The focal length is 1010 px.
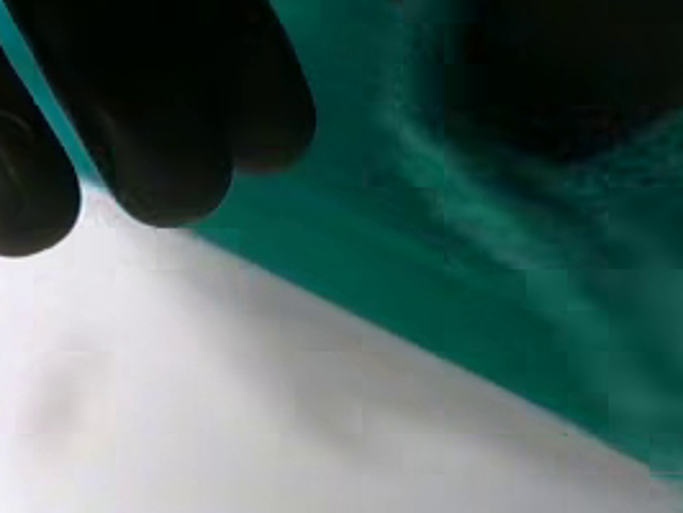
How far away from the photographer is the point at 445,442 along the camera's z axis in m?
0.249

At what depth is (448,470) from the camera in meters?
0.247

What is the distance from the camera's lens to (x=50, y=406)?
0.290m

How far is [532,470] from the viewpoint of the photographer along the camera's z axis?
0.786 ft

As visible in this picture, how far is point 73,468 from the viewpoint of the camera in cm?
28.2

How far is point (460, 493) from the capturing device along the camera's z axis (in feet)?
0.800

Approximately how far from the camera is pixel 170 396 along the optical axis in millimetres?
278
